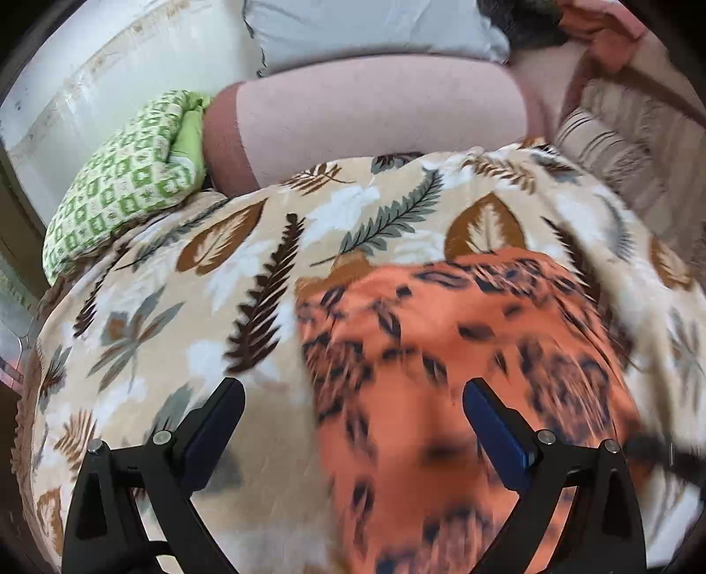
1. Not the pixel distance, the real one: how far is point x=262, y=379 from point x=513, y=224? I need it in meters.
0.346 meters
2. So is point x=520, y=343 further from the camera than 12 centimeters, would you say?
Yes
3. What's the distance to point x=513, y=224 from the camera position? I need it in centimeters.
30.1 centimeters
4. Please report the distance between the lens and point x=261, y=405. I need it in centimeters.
21.1 centimeters
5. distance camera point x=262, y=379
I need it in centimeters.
22.6 centimeters
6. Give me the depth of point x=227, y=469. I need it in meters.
0.177 meters
